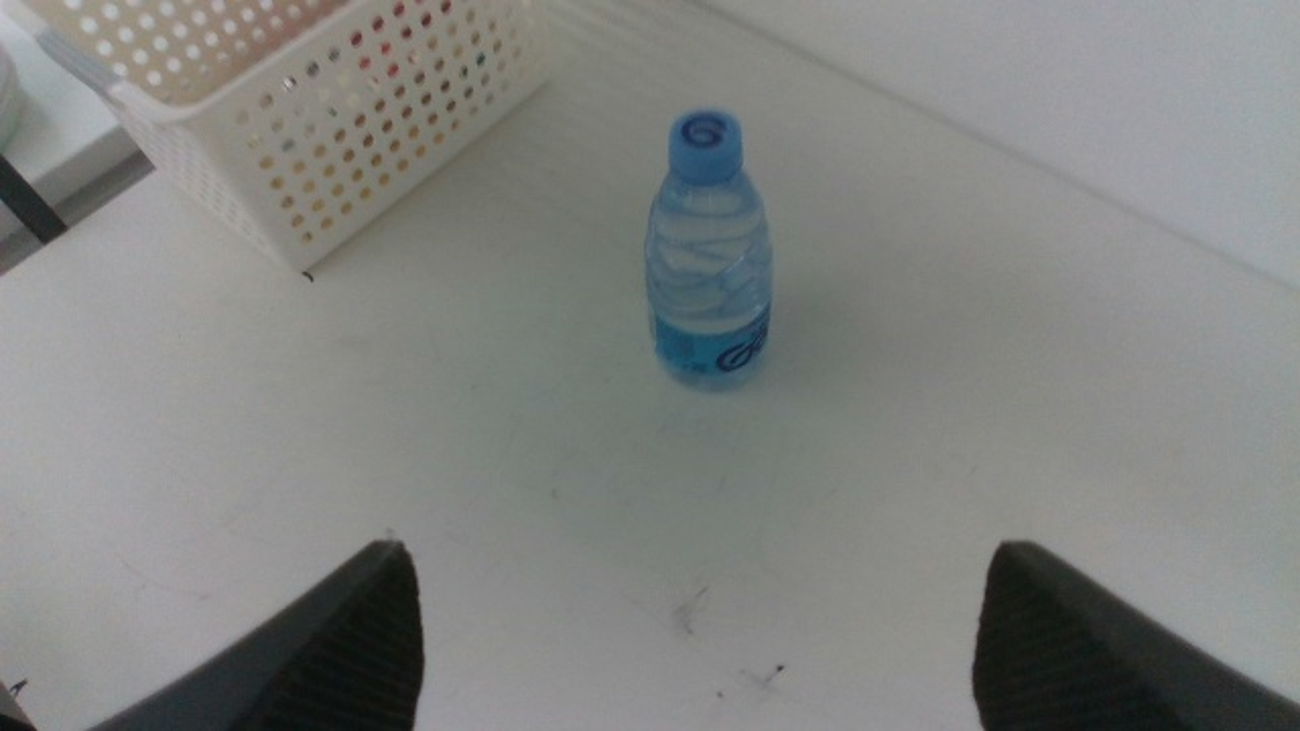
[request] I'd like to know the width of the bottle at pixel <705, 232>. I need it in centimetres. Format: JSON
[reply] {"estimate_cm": 6.2}
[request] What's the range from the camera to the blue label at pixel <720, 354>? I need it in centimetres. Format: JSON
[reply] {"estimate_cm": 49.1}
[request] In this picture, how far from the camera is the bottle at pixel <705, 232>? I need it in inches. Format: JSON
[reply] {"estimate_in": 16.6}
